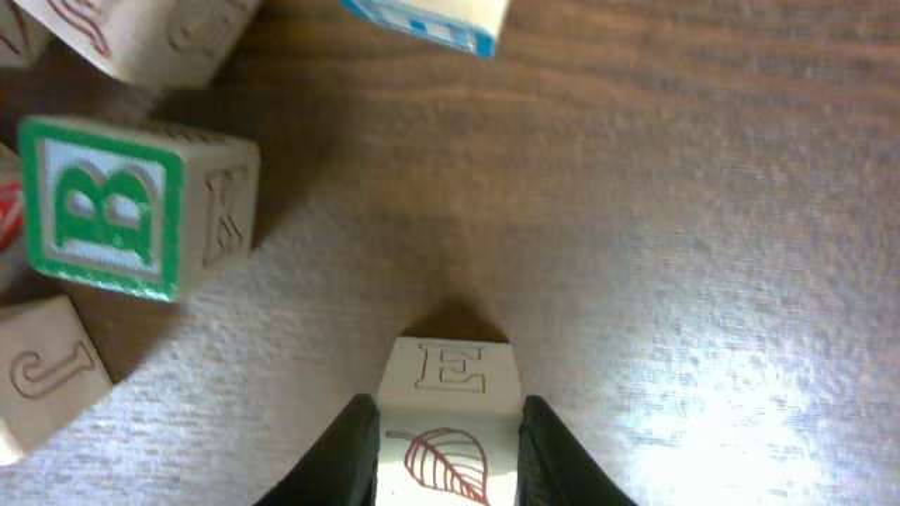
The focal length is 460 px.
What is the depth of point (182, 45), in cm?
8.4
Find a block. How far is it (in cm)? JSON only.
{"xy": [54, 380], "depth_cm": 11.3}
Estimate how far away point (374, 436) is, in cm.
8.5
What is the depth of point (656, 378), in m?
0.121
